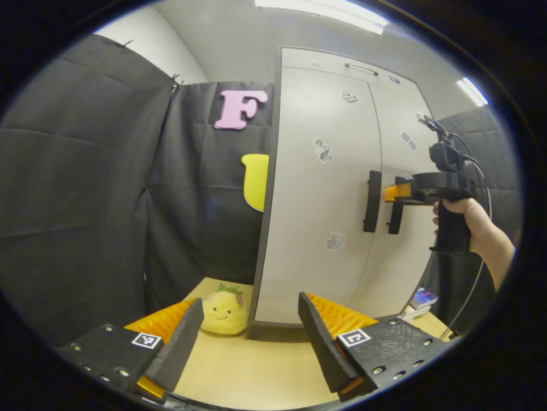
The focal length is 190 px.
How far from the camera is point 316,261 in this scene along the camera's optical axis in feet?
1.415

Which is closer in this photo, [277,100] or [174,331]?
[174,331]

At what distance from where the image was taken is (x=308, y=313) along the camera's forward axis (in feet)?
0.387

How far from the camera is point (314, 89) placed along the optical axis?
1.344ft

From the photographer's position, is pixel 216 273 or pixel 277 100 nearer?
pixel 277 100

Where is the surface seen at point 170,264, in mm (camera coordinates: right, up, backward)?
(-634, -423, -948)

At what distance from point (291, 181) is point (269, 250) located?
19.6 cm

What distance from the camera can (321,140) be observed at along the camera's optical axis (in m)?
0.416

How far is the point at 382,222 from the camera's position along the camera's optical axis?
1.391 feet

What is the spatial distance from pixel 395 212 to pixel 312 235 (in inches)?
9.12

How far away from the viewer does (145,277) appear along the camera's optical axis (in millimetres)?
906

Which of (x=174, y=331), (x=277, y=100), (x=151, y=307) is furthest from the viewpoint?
(x=151, y=307)

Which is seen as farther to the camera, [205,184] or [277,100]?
[205,184]

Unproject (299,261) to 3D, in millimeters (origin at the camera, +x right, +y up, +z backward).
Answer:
(68, -156, -433)

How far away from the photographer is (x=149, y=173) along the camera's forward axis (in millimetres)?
927

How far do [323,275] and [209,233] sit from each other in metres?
0.738

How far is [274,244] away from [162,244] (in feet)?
2.818

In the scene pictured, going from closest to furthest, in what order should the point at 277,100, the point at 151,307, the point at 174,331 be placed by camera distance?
the point at 174,331 < the point at 277,100 < the point at 151,307

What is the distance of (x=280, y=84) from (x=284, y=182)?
12.96 inches

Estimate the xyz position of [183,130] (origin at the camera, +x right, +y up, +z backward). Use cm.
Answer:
(-54.9, 54.2, -95.1)

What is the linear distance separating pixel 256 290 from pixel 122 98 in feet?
4.220

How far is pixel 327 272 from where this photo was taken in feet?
1.418

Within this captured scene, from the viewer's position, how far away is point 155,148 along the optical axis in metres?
0.942
